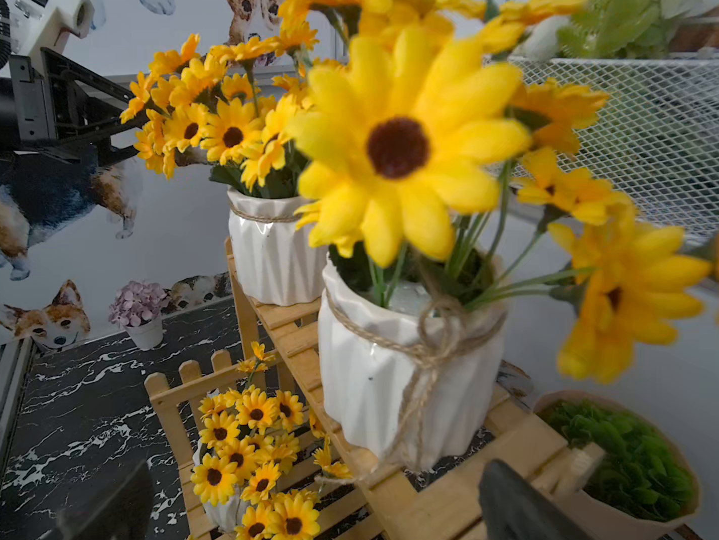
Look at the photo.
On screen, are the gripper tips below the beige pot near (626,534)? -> No.
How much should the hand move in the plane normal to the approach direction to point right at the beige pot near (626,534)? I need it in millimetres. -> Right: 271 mm and down: 224 mm.
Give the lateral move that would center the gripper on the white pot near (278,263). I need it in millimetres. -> Left: 30 mm.
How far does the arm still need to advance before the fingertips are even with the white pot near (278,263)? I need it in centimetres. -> 16.9 cm.
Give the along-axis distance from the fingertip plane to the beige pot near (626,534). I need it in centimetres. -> 11.3 cm.
